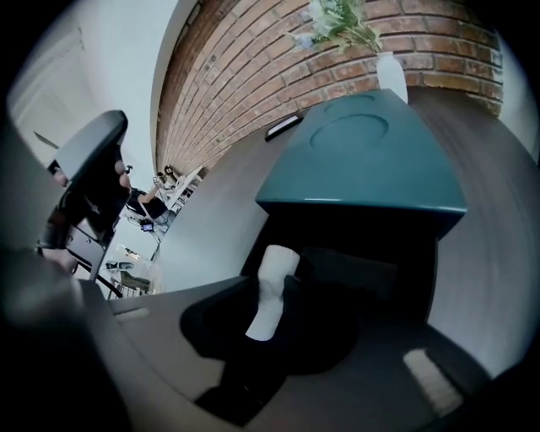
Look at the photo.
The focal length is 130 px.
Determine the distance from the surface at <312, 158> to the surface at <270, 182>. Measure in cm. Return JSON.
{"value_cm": 4}
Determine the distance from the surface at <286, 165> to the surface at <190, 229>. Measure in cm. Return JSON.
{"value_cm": 40}
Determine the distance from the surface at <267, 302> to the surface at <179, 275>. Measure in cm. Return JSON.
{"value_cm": 30}
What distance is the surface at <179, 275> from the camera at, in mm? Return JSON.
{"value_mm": 265}
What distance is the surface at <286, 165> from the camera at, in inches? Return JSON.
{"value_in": 5}
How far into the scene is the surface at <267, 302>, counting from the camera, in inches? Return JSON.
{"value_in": 4}
